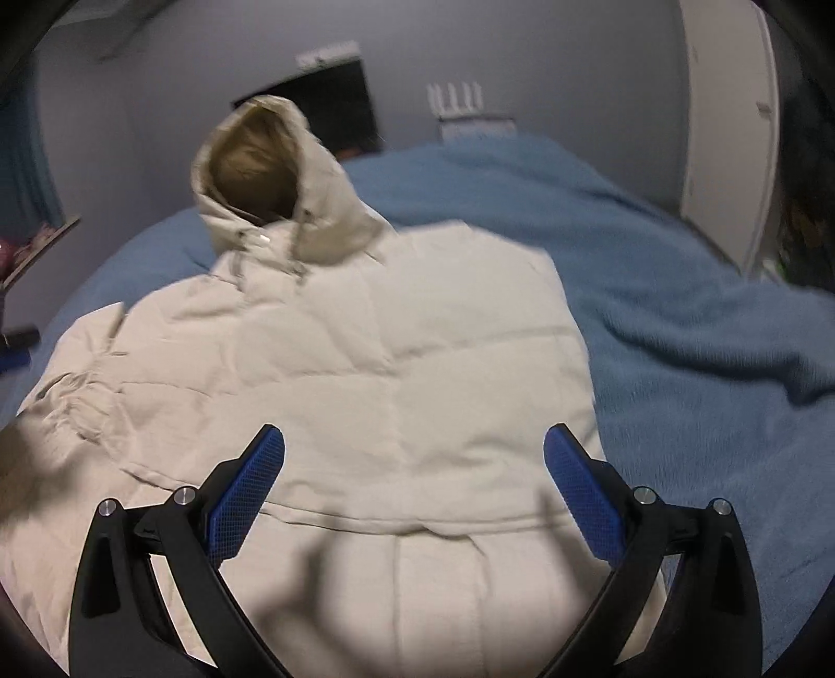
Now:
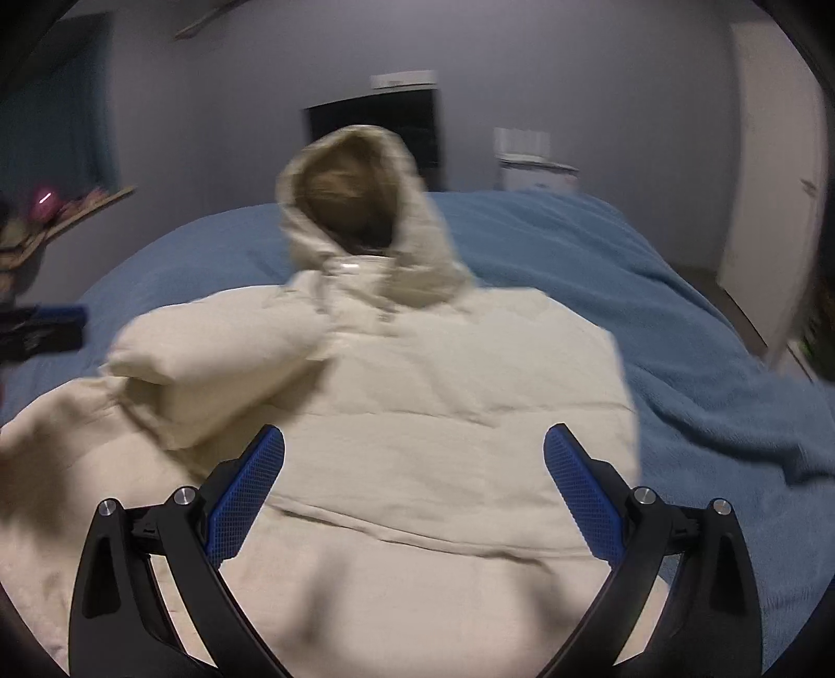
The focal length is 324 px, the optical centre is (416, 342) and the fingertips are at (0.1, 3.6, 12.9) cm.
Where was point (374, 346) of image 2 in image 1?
[280, 311]
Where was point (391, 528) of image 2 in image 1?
[294, 508]
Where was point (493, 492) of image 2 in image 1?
[408, 454]
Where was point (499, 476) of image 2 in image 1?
[412, 434]
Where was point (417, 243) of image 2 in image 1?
[318, 197]
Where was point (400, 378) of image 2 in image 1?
[304, 339]
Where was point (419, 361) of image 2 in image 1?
[324, 318]
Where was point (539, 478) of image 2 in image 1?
[462, 432]
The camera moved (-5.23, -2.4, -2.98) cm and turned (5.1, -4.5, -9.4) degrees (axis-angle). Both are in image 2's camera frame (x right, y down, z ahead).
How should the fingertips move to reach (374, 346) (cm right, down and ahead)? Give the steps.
Match in image 1: (280, 311)
Lens distortion: too large to triangulate
Depth ~ 29.5 cm
Right of the camera = (x - centre x) * depth / focal length = (374 - 416) * 29.5 / 324 = -3.8 cm
Down from the camera = (y - centre y) * depth / focal length = (346 - 342) * 29.5 / 324 = 0.4 cm
From the fingertips = (right, down, depth) - fingertips = (-3.8, 0.4, 29.5) - (0.1, 3.6, 12.9) = (-3.9, -3.2, 16.6) cm
Between the fingers? no
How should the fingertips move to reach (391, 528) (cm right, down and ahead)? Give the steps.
Match in image 1: (294, 508)
Lens distortion: too large to triangulate
Depth ~ 17.1 cm
Right of the camera ~ -1.5 cm
Down from the camera ~ 11.2 cm
From the fingertips = (right, down, depth) - fingertips = (-1.5, 11.2, 17.1) - (0.1, 3.6, 12.9) = (-1.6, 7.6, 4.2) cm
Between the fingers? no
